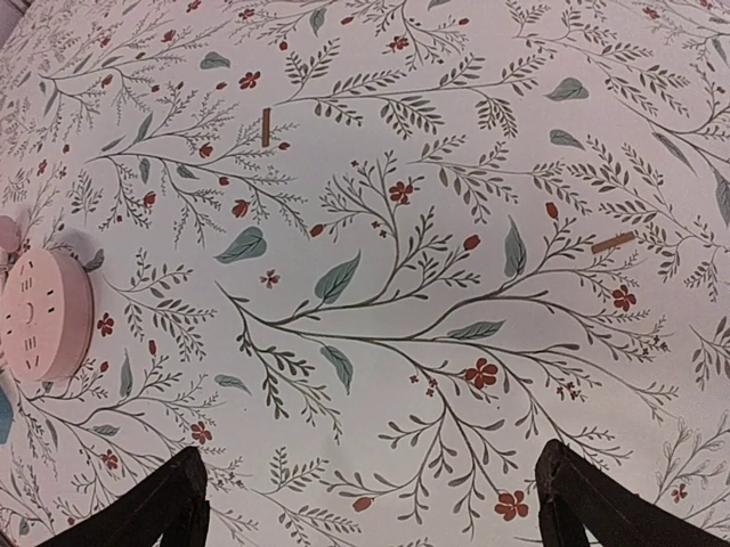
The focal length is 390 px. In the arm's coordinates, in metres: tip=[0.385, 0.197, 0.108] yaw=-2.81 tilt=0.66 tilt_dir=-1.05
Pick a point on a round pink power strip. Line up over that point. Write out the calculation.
Round pink power strip: at (47, 307)
Where the gripper would land: (399, 415)
Offset right in the picture ≈ -0.235 m
Offset up in the picture ≈ 0.057 m
Picture right, in the arm's axes = (cos(yaw), sin(yaw)) = (cos(-2.81), sin(-2.81)) = (-0.946, -0.326)
Picture up, in the arm's axes = (-sin(yaw), cos(yaw)) = (0.326, -0.946)
Move = offset right × picture right + offset up × picture up = -0.235 × (-0.946, -0.326) + 0.057 × (0.326, -0.946) = (0.241, 0.023) m
Goal = tip + move = (0.385, 0.197) + (0.241, 0.023) = (0.626, 0.220) m
Length of the move = √(0.241² + 0.023²) = 0.242 m
Lined up to begin with (within 0.02 m)? 0.242 ≥ 0.02, so no
